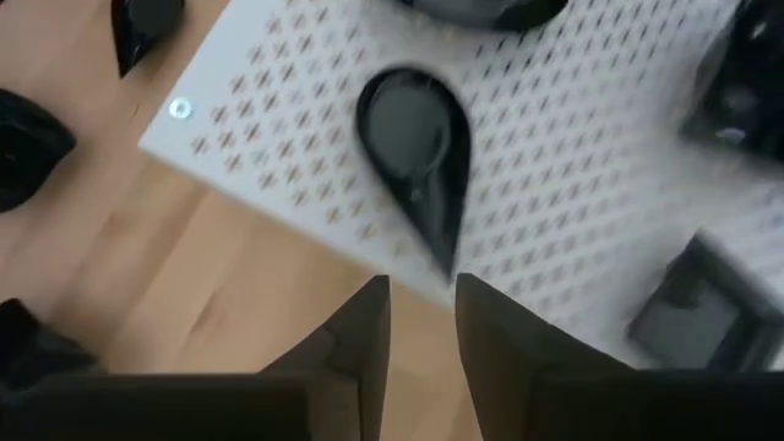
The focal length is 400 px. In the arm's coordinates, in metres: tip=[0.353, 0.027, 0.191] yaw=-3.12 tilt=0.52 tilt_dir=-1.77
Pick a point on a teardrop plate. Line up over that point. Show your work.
Teardrop plate: pixel (417, 146)
Spot straight below the gripper: (396, 286)
Gap right in the image ≈ 0.006 m
Gap up in the image ≈ 0.058 m
Image right, in the arm's axes = (cos(yaw), sin(yaw)) = (cos(-3.12), sin(-3.12)) = (-1.000, -0.022)
Image up, in the arm's axes = (-sin(yaw), cos(yaw)) = (0.022, -1.000)
Move = gap right * image right + gap up * image up = 0.006 * (-1.000, -0.022) + 0.058 * (0.022, -1.000) = (-0.005, -0.058) m
Target = tip + move = (0.353, 0.027) + (-0.005, -0.058) = (0.348, -0.031) m
Distance to move = sqrt((-0.005)^2 + (-0.058)^2) = 0.058 m
Lined up to begin with (within 0.02 m)? 0.058 >= 0.02, so no
